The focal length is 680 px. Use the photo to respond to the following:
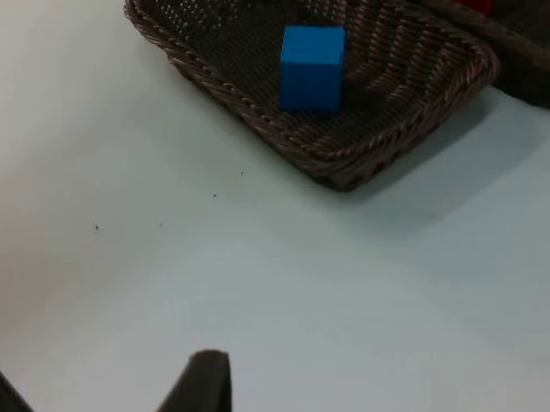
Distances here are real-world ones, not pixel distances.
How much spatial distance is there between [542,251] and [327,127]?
0.620 feet

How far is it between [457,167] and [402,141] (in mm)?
75

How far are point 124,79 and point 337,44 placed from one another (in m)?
0.206

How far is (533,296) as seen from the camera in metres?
0.467

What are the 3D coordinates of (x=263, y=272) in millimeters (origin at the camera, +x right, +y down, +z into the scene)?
(-8, 47, 484)

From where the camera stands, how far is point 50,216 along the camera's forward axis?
0.523 m

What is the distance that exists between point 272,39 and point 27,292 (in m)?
0.324

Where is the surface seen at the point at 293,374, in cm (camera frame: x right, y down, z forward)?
(1.2, 10.6, 43.1)

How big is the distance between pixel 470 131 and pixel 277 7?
234 millimetres

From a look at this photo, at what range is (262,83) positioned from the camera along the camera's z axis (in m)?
0.604

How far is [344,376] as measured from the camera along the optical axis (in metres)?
0.429

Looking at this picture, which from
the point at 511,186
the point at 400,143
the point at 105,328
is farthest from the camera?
the point at 511,186

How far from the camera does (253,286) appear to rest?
476 mm

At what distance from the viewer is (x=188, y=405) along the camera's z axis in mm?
95

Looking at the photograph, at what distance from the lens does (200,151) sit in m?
0.568

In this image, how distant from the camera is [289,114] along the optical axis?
57.8 cm

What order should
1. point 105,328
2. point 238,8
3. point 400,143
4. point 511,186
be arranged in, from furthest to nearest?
point 238,8, point 511,186, point 400,143, point 105,328

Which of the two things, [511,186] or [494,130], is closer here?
[511,186]

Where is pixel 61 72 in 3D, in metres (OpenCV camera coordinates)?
(-0.200, -0.125, 0.643)

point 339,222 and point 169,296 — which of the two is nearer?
point 169,296

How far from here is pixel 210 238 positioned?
506 millimetres

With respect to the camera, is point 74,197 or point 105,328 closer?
point 105,328

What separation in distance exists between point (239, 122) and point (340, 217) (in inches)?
5.38
